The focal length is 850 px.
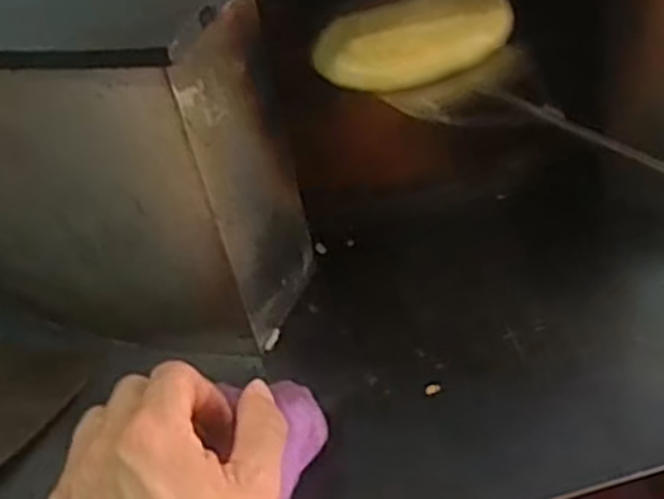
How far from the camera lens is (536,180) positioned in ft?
1.786

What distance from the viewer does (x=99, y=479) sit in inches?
14.46

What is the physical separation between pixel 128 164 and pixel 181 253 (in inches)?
2.21

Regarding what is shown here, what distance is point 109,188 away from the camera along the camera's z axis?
43.1 centimetres

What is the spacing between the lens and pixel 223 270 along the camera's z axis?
447 millimetres

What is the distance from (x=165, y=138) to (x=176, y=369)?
10.9 centimetres

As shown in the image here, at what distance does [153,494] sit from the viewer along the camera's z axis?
0.354 meters

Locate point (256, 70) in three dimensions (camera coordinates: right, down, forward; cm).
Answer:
(-3.7, -9.1, 43.3)

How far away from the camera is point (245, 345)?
49.0 centimetres

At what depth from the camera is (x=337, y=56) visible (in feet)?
1.401

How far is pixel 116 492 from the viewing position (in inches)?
14.23

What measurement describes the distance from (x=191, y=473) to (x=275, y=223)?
6.19 inches

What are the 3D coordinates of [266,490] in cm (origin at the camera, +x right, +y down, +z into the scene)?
(-2.8, 10.5, 37.5)

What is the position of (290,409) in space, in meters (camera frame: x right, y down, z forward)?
(-0.019, 0.078, 0.417)

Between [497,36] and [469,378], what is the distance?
0.180m

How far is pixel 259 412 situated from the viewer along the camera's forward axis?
0.402 meters

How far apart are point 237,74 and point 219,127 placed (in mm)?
28
